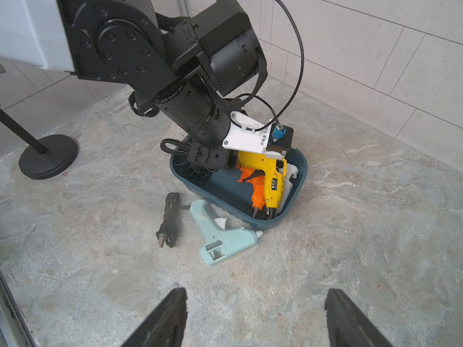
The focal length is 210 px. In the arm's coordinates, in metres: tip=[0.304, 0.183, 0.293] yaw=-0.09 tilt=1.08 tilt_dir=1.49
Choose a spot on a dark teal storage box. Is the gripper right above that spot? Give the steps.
Dark teal storage box: pixel (227, 194)
Where the gripper would land: (258, 327)
Gap right in the picture: about -0.064 m
Gap up in the picture: about 0.216 m
Picture right, in the arm's axes = (cos(yaw), sin(yaw)) = (cos(-0.09), sin(-0.09)) = (0.996, -0.090)
Picture up, in the arm's axes = (-sin(yaw), cos(yaw)) = (0.090, 0.996)
Move = gap right * picture right + gap up * picture up = -0.064 * (0.996, -0.090) + 0.216 * (0.090, 0.996) = (-0.044, 0.221) m
New position = tip + move = (0.304, 0.183) + (-0.044, 0.221) = (0.260, 0.404) m
Length of the move = sqrt((-0.044)^2 + 0.221^2) = 0.225 m
Lined up (within 0.02 m)? 0.225 >= 0.02, so no
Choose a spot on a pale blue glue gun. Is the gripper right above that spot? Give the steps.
Pale blue glue gun: pixel (225, 241)
Where the gripper would land: (258, 327)
Gap right in the picture: about -0.057 m
Gap up in the picture: about 0.115 m
Picture right, in the arm's axes = (cos(yaw), sin(yaw)) = (cos(-0.09), sin(-0.09)) = (0.996, -0.090)
Picture up, in the arm's axes = (-sin(yaw), cos(yaw)) = (0.090, 0.996)
Move = gap right * picture right + gap up * picture up = -0.057 * (0.996, -0.090) + 0.115 * (0.090, 0.996) = (-0.046, 0.120) m
New position = tip + move = (0.304, 0.183) + (-0.046, 0.120) = (0.258, 0.303) m
Length of the move = sqrt((-0.046)^2 + 0.120^2) = 0.129 m
Lined up (within 0.02 m)? 0.129 >= 0.02, so no
